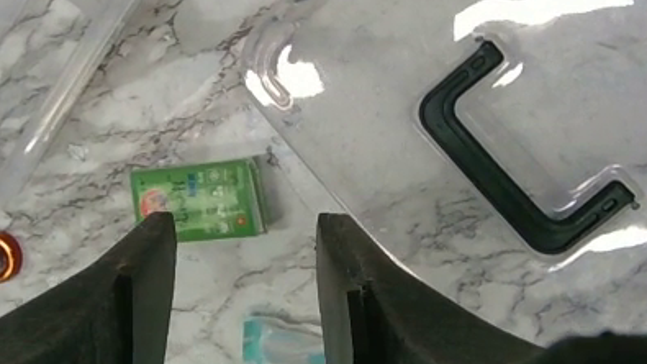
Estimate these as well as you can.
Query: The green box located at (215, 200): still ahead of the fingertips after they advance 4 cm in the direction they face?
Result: Yes
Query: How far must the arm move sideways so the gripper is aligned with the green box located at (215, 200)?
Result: Left 1.7 cm
